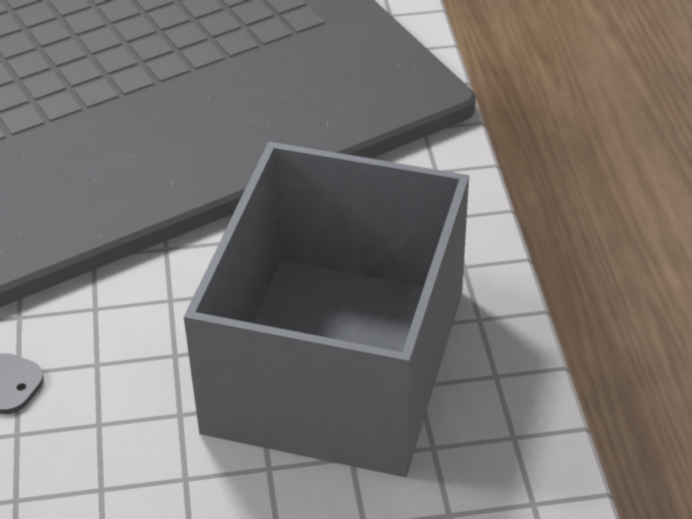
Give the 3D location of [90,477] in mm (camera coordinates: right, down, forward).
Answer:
(-96, 82, 548)

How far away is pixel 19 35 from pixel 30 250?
0.157 meters

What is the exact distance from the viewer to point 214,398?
21.40 inches

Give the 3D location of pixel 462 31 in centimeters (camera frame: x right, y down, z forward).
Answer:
(14.8, -29.0, 184.7)

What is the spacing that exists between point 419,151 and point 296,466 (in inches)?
7.52

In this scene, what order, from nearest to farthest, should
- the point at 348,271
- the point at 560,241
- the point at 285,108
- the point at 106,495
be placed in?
the point at 106,495 < the point at 348,271 < the point at 285,108 < the point at 560,241

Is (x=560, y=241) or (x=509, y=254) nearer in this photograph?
(x=509, y=254)

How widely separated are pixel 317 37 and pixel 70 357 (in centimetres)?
22.5

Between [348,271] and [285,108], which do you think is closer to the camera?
[348,271]

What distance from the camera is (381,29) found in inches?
28.74

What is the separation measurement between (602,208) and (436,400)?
1.068 meters

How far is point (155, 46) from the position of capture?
72.1 centimetres

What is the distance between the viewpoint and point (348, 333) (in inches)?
23.41

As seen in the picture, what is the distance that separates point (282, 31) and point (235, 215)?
201 millimetres

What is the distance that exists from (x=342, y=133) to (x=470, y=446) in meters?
0.181

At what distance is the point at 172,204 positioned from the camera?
63.9cm

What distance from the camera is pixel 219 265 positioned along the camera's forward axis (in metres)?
0.537

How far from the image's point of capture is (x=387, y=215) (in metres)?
0.591

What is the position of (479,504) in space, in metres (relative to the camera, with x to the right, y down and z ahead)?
(0.049, 0.090, 0.536)

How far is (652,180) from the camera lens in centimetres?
163.8

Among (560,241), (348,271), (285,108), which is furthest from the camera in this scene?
(560,241)

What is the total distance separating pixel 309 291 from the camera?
612 millimetres
